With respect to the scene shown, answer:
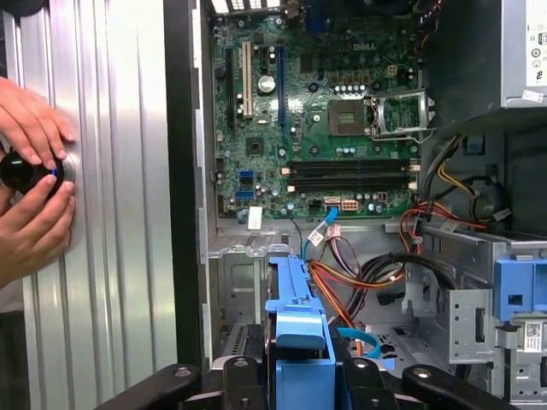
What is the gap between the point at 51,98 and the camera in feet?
1.423

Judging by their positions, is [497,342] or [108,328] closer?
[497,342]

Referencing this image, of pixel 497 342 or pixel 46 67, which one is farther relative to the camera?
pixel 46 67

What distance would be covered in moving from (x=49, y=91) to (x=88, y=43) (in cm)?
8.0

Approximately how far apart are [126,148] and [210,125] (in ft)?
0.408

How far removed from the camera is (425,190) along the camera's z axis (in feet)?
1.297

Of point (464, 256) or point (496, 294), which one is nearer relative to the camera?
point (496, 294)

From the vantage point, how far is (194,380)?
10.1 centimetres

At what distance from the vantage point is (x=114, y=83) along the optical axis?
0.431 m

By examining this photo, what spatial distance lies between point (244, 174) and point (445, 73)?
0.241 meters

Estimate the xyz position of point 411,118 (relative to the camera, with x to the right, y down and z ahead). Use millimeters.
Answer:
(163, -108, 397)

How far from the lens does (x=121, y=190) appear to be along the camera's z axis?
0.438 metres

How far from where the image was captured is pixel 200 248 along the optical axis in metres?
0.265

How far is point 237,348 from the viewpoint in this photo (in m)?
0.351

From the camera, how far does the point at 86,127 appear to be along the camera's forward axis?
1.426 ft

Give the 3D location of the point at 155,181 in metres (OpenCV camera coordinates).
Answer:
(-0.153, -0.036, 0.437)

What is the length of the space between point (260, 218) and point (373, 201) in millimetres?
145

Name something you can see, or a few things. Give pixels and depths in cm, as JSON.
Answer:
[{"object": "blue rail", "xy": [297, 312], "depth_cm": 12.6}]
